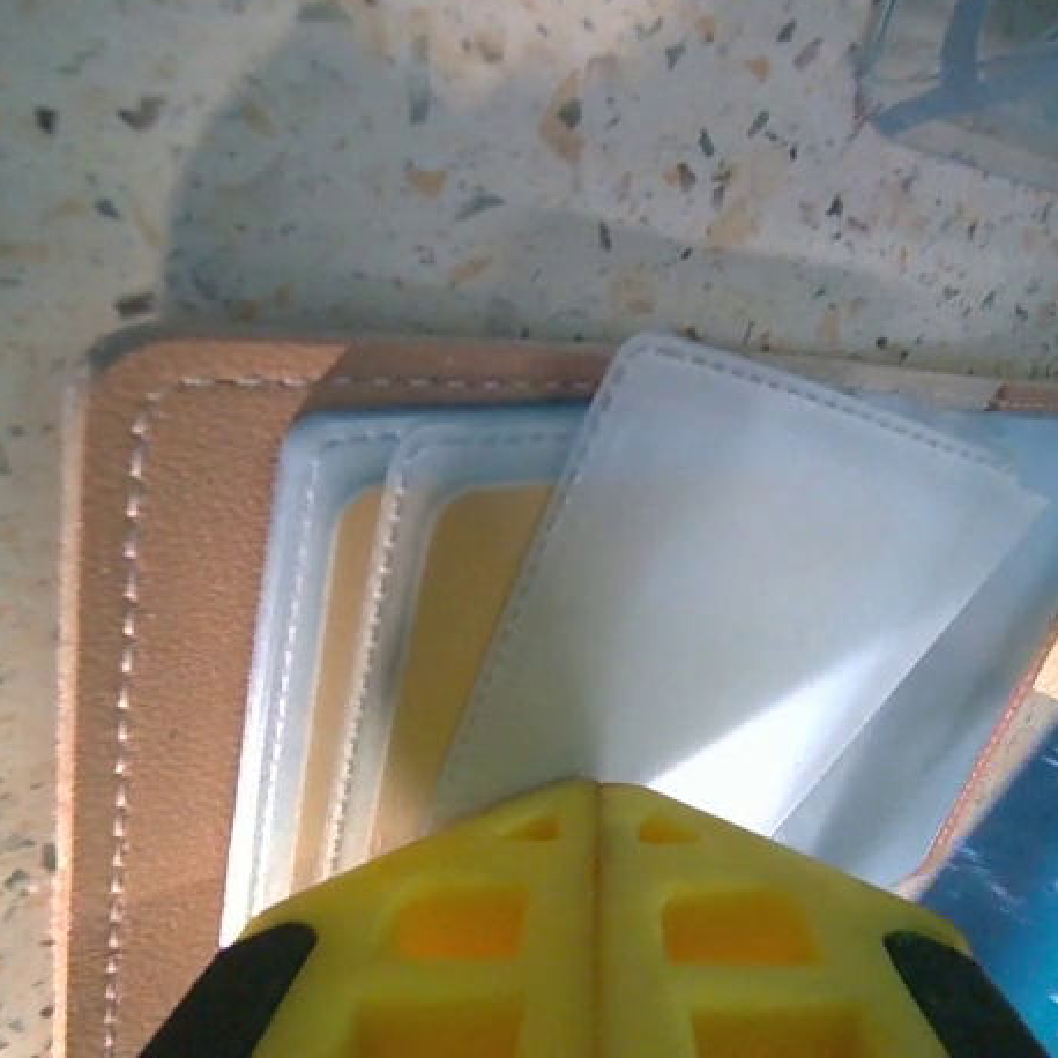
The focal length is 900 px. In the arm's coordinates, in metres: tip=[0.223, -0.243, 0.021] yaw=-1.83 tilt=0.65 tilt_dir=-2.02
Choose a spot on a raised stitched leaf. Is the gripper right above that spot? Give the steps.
Raised stitched leaf: at (770, 550)
Where the gripper would land: (550, 778)
Gap right in the picture ~ 0.029 m
Gap up in the picture ~ 0.019 m
Picture right, in the arm's axes = (cos(yaw), sin(yaw)) = (cos(-1.83), sin(-1.83)) = (-0.256, -0.967)
Picture up, in the arm's axes = (-sin(yaw), cos(yaw)) = (0.967, -0.256)
Move = gap right * picture right + gap up * picture up = 0.029 * (-0.256, -0.967) + 0.019 * (0.967, -0.256) = (0.011, -0.033) m
Target = tip + move = (0.223, -0.243) + (0.011, -0.033) = (0.234, -0.276) m
Distance to move = sqrt(0.011**2 + (-0.033)**2) = 0.035 m
Lined up (within 0.02 m)? 0.035 >= 0.02, so no
